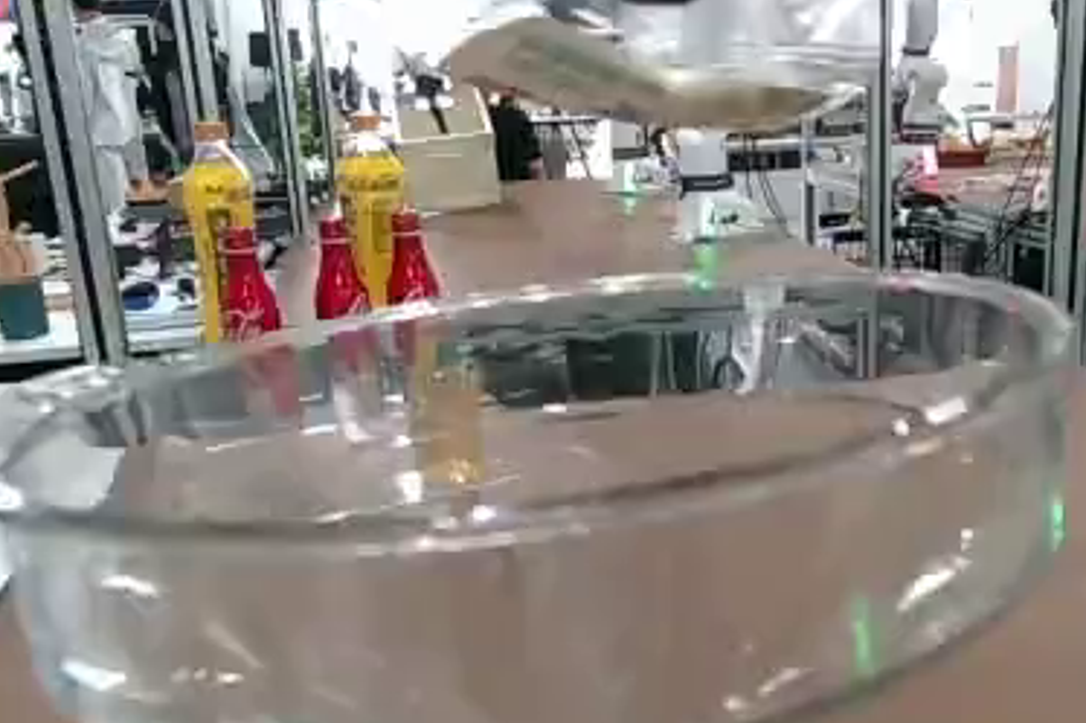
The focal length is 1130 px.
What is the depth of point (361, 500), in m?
0.175
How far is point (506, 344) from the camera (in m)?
0.201
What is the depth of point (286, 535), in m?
0.092
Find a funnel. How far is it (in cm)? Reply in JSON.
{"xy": [541, 538], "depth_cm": 8.8}
